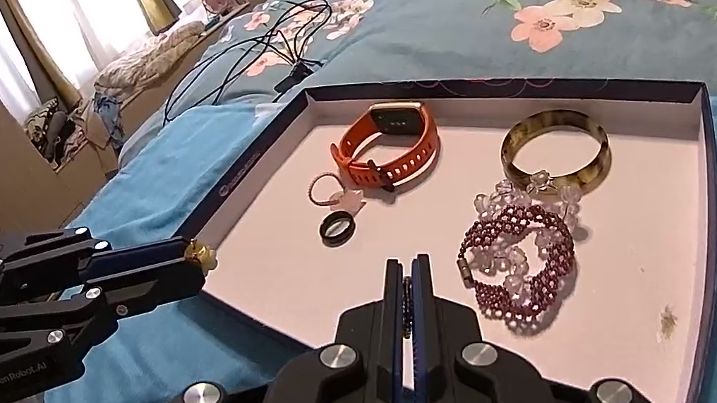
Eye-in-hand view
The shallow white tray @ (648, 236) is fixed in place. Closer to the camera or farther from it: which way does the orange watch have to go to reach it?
Closer.
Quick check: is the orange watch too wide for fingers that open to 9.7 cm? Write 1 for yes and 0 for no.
0
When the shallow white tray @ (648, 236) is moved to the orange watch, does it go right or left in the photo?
Left.
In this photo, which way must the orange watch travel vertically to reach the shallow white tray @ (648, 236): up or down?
Down.
